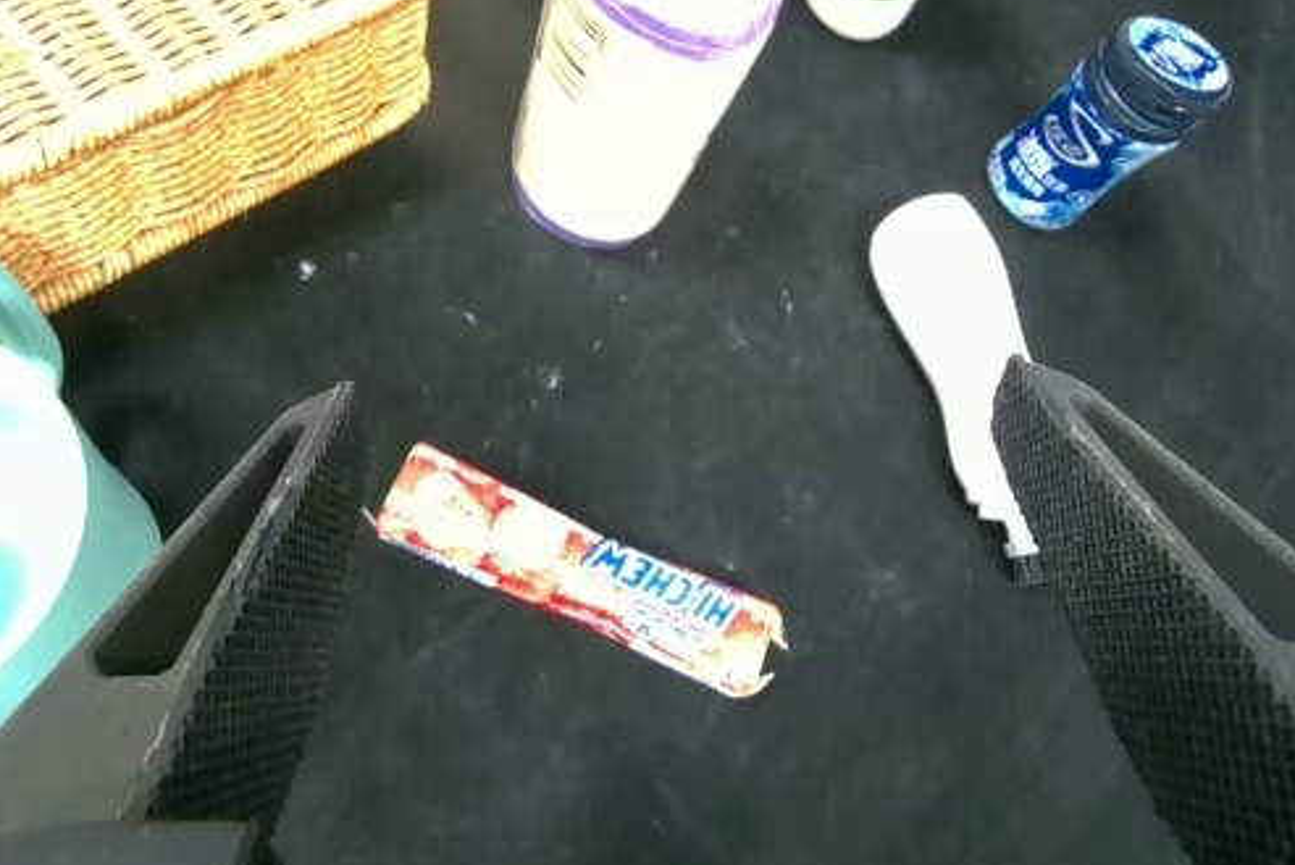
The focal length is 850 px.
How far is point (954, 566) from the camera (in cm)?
30.7
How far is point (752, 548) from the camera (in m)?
0.291
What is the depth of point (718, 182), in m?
0.340
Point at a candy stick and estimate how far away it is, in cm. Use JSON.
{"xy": [573, 569], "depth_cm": 25.4}
